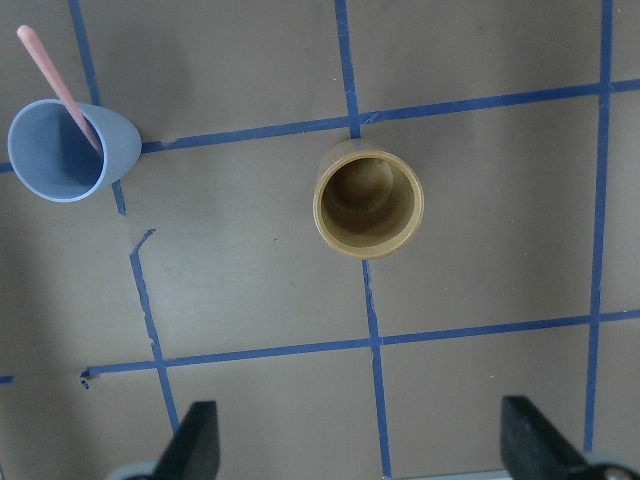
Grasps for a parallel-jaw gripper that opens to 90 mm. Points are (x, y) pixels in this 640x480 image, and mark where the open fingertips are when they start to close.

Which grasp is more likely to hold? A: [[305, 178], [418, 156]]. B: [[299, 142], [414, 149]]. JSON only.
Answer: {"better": "A", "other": "slips"}

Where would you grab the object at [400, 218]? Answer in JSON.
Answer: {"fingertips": [[309, 199], [422, 182]]}

